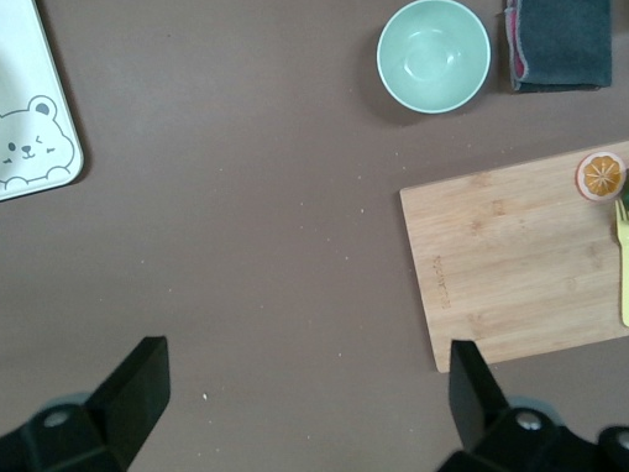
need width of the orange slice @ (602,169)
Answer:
6 cm
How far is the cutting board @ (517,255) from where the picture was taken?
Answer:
57 cm
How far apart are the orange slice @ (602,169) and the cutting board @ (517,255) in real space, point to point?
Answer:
14 cm
